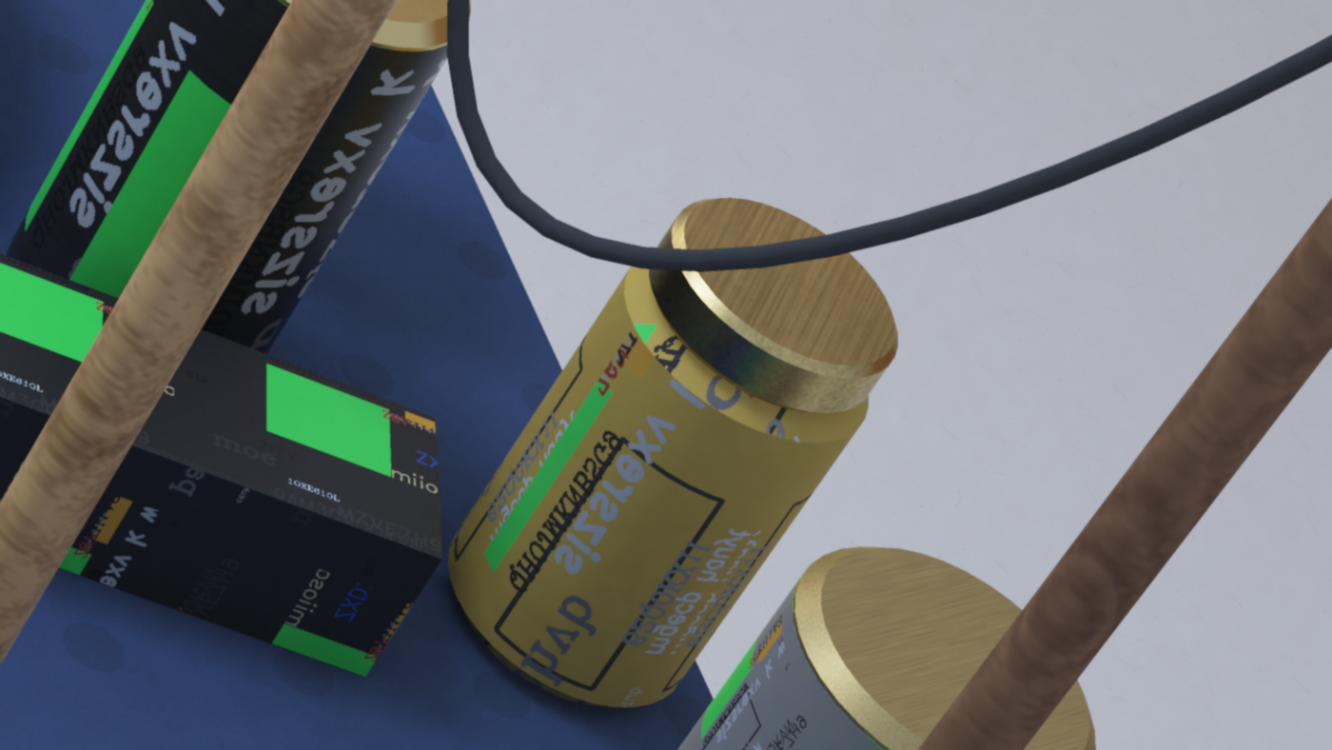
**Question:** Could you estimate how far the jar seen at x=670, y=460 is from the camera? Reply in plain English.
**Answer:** Around 109.5 cm.

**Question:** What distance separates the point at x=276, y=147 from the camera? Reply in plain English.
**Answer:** The camera is 87.8 cm from the point at x=276, y=147.

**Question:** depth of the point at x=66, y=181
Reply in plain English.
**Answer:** Maybe 112.8 cm.

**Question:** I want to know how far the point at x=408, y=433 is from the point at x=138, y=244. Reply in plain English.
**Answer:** About 7.6 cm.

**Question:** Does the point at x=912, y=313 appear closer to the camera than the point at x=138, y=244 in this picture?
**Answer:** no

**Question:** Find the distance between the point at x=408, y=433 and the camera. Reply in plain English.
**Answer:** Close to 111.7 cm.

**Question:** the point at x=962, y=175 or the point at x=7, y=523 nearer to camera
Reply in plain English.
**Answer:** The point at x=7, y=523.

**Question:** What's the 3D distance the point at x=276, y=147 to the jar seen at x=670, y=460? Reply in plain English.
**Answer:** They're about 23.6 cm apart.

